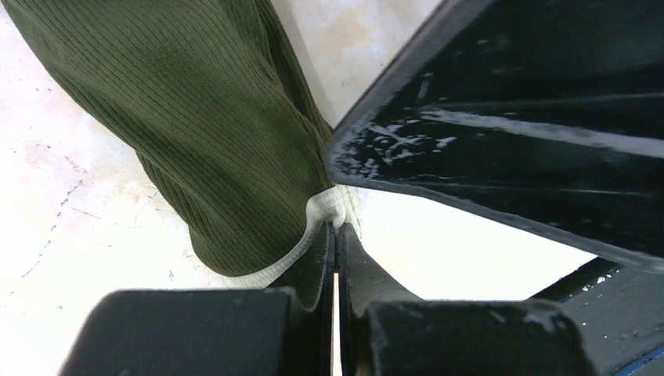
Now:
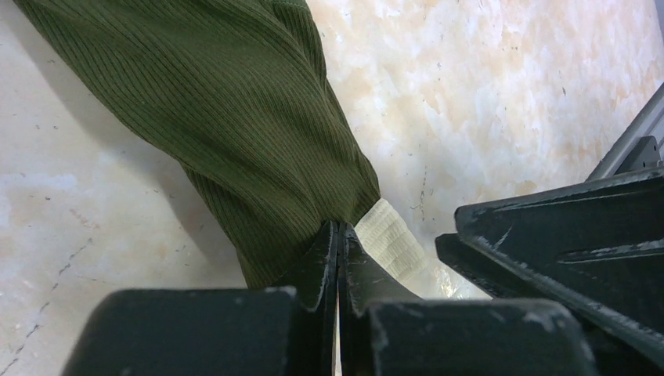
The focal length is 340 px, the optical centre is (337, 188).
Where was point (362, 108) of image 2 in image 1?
[353, 58]
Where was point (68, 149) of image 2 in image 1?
[60, 107]
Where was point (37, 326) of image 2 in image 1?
[50, 241]
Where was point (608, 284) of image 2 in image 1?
moved
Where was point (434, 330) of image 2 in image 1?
on the gripper
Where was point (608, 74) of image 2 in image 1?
out of view
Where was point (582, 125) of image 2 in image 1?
out of view
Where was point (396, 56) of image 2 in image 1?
out of view
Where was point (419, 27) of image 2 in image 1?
out of view
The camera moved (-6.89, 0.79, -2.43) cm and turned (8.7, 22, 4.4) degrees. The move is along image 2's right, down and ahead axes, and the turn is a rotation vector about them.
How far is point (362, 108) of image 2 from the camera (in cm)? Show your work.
Same point in image 1: (353, 58)
Lens distortion: small
Corrected for the turn = (353, 58) rotated by (-8.7, -22, -4.4) degrees = (212, 113)
Shift in x = 212 - 362 = -150 px
Pixels from centre = 212 - 337 = -125 px
Depth = (focal length * move right - pixels from centre * move ahead) / shift = (340 * (-6.89) - (-125) * (-2.43)) / (-150) = (-2342.6 - 303.75) / (-150) = -2646.35 / (-150) = 17.6 cm
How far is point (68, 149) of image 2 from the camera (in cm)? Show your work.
Same point in image 1: (60, 107)
Lens distortion: small
Corrected for the turn = (60, 107) rotated by (-8.7, -22, -4.4) degrees = (-272, 169)
Shift in x = -272 - 68 = -340 px
Pixels from centre = -272 - 337 = -609 px
Depth = (focal length * move right - pixels from centre * move ahead) / shift = (340 * (-6.89) - (-609) * (-2.43)) / (-340) = (-2342.6 - 1479.87) / (-340) = -3822.47 / (-340) = 11.2 cm
